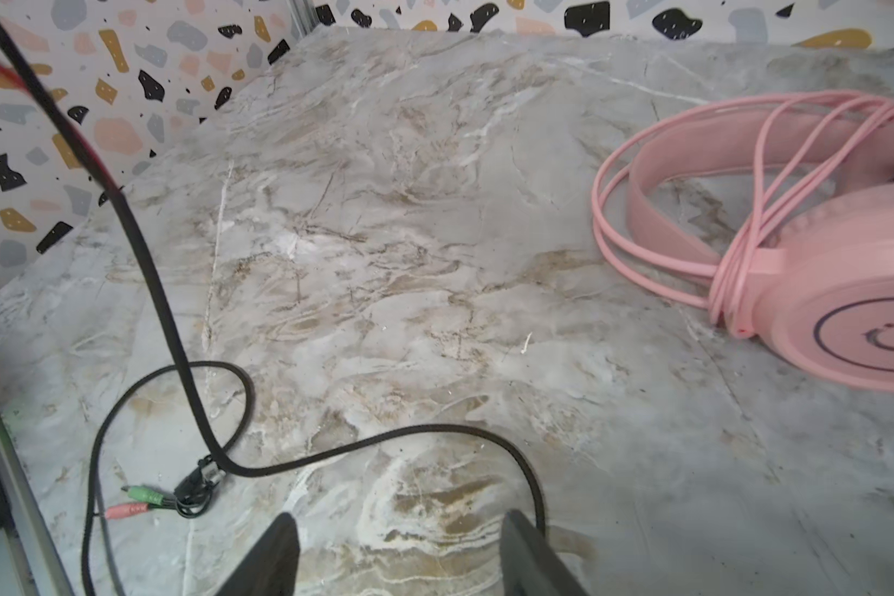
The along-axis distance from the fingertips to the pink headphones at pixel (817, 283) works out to 9 centimeters.
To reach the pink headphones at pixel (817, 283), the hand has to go right.
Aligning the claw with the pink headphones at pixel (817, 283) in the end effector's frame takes 19 centimeters right and 3 centimeters up.
